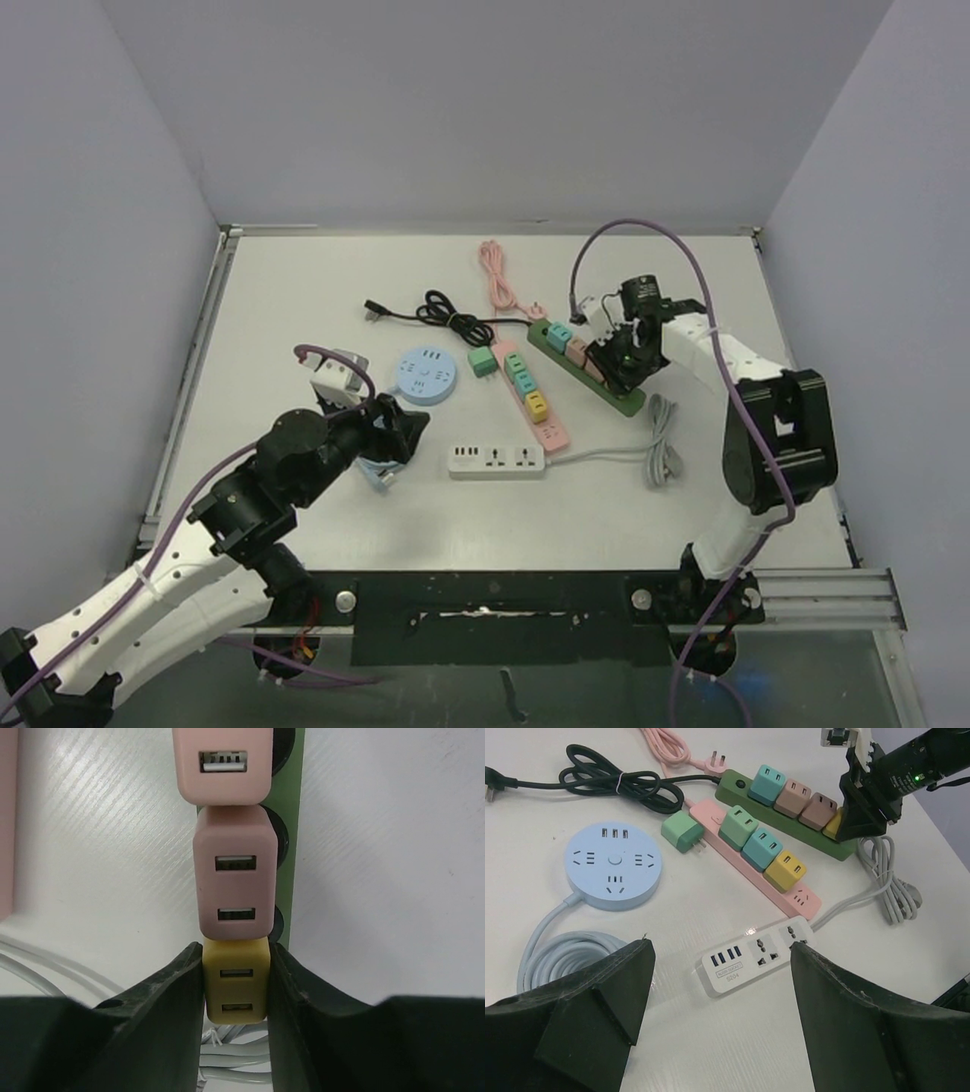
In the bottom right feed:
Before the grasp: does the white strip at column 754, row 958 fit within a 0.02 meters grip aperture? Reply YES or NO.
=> NO
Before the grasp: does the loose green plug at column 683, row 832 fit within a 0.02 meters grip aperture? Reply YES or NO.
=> NO
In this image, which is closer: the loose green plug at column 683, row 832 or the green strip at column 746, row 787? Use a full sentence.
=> Of the two, the loose green plug at column 683, row 832 and the green strip at column 746, row 787, the one nearest the camera is the loose green plug.
